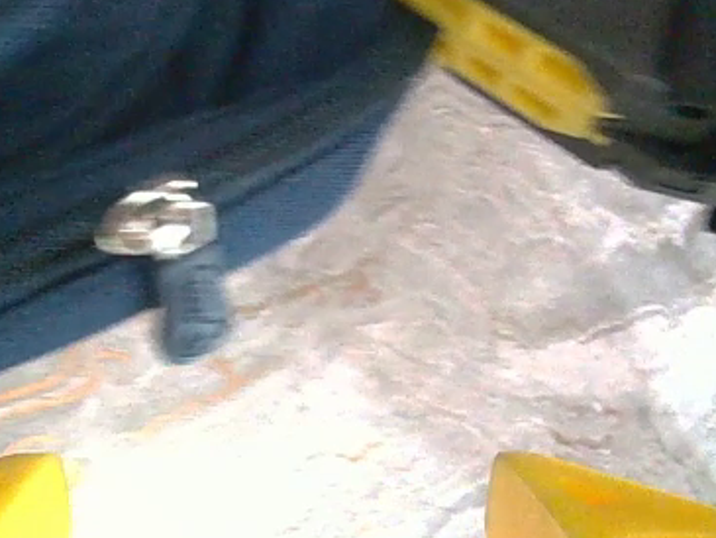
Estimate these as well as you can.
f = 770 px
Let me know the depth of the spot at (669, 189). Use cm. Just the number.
14.6
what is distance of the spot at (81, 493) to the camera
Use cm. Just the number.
17.5
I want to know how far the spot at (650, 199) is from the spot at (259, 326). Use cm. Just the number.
19.6
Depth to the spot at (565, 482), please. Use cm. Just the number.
8.5
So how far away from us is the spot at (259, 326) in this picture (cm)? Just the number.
20.7
